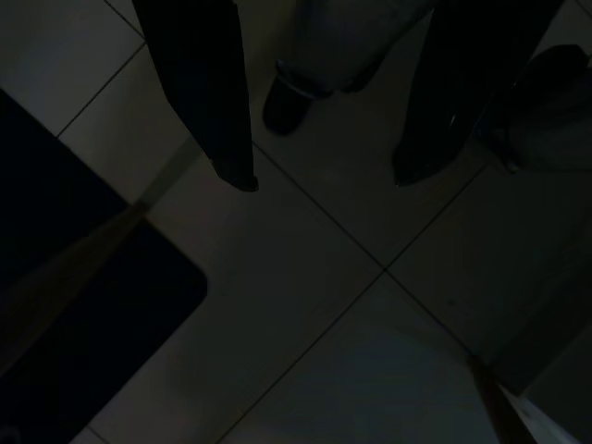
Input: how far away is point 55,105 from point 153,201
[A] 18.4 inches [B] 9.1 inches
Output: [B] 9.1 inches
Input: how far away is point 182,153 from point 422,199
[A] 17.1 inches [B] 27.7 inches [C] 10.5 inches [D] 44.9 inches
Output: [A] 17.1 inches
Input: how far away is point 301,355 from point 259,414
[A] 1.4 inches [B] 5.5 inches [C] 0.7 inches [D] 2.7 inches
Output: [B] 5.5 inches
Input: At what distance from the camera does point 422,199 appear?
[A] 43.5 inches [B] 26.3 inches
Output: [B] 26.3 inches
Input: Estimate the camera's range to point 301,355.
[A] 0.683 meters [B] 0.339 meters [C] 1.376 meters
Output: [A] 0.683 meters
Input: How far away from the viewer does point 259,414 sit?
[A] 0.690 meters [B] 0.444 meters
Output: [A] 0.690 meters
